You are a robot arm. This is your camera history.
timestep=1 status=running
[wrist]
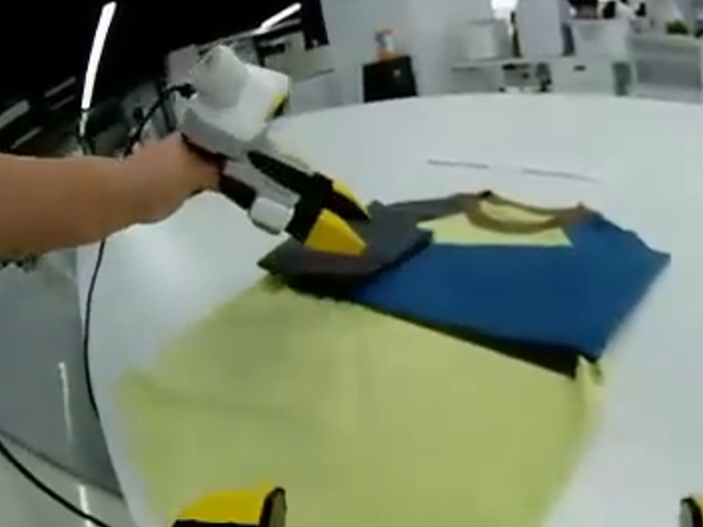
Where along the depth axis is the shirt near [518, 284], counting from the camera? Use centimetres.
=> Somewhere near 29.7 cm.
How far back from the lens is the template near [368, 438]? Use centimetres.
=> Around 23.2 cm.
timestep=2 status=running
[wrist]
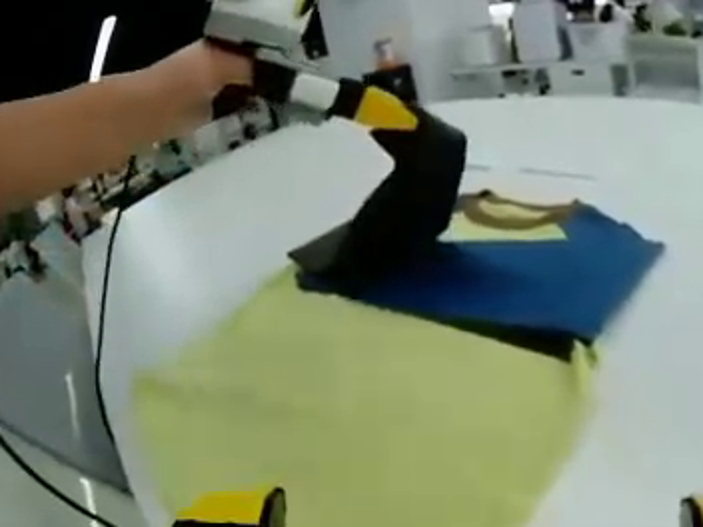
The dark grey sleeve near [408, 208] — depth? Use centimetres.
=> 33.1 cm or so.
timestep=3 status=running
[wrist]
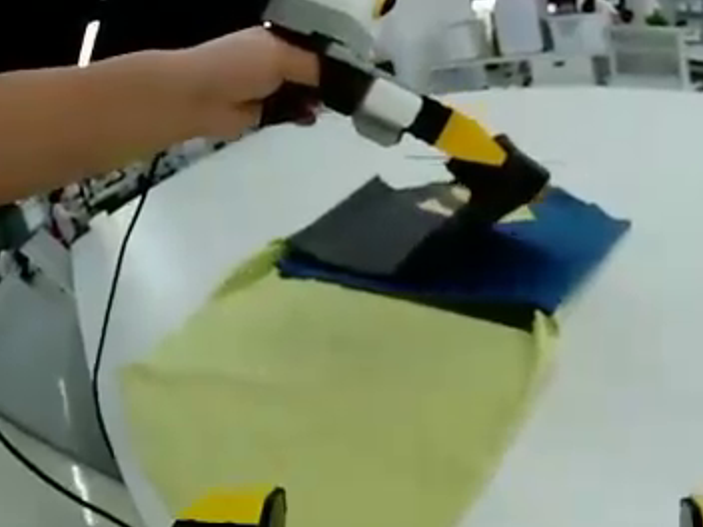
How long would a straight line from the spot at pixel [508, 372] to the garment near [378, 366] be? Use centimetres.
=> That's roughly 8.4 cm.
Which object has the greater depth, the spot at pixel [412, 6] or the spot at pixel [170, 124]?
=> I'd go with the spot at pixel [412, 6].
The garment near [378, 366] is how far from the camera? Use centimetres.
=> Its depth is about 26.4 cm.
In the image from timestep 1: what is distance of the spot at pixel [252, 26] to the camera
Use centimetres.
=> Approximately 485.3 cm.
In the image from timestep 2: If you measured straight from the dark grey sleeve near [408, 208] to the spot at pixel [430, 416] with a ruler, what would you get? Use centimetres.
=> They're about 16.7 cm apart.
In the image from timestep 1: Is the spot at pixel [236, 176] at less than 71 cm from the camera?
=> Yes.
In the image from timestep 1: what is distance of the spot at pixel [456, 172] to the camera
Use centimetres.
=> It's roughly 54.6 cm from the lens.
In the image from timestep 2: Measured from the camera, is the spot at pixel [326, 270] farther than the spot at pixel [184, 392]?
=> Yes.
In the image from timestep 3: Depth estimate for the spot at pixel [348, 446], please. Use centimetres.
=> 21.5 cm or so.
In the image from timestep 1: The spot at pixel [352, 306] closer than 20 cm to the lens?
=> No.
